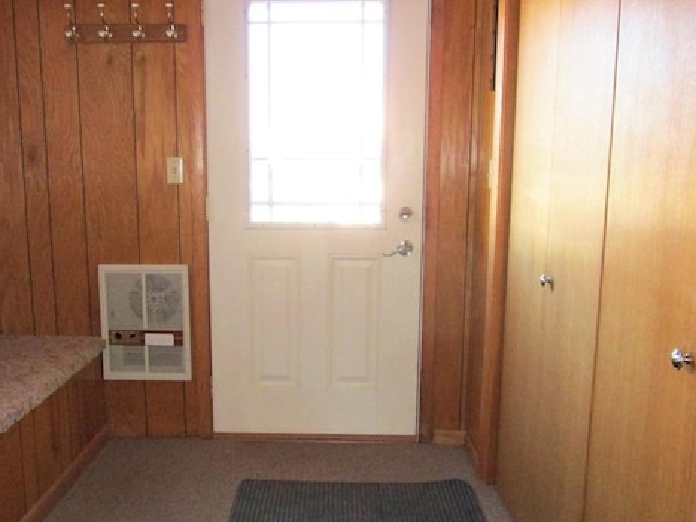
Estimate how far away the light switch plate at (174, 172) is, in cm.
291.2
